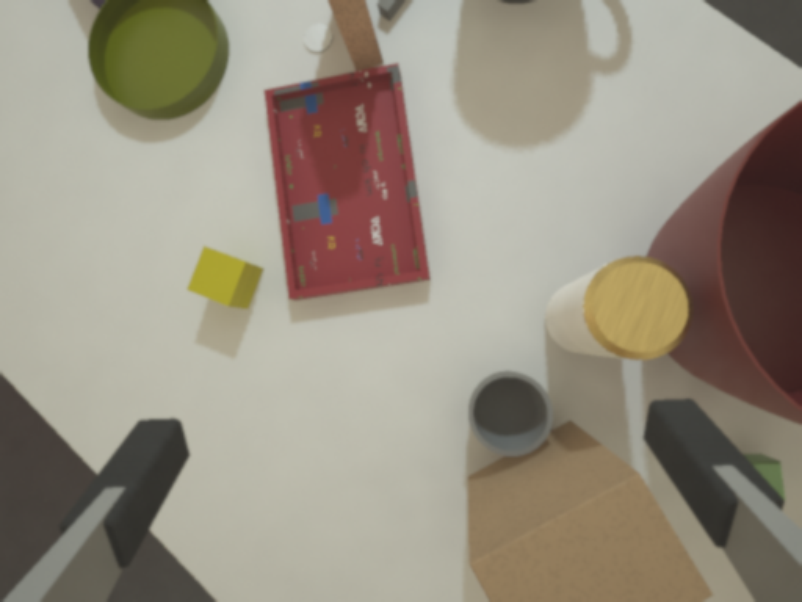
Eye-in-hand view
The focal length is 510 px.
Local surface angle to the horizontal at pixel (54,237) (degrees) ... 0
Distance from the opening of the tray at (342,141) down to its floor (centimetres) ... 1.1
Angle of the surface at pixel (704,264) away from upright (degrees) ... 2
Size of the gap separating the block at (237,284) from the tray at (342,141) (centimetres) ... 2.3
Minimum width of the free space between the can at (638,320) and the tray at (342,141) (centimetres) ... 9.1
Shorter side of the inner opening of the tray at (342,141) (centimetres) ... 9.9
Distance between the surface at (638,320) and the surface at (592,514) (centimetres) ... 9.5
